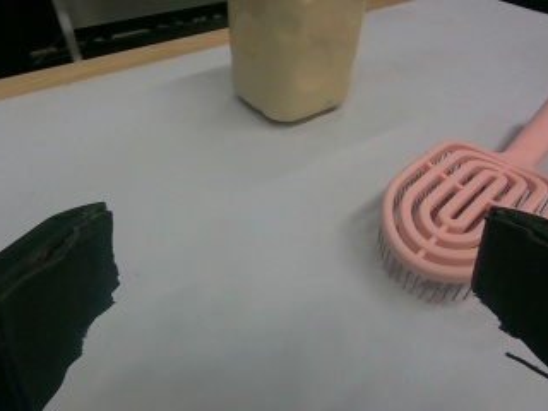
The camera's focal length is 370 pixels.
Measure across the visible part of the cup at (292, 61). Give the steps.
Real span ~ 9.6 cm
Endpoints: (232, 61), (353, 61)
Span in pixels = 353 - 232 = 121 px
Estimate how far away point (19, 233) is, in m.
0.216
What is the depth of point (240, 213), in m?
0.230
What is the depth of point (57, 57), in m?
1.583
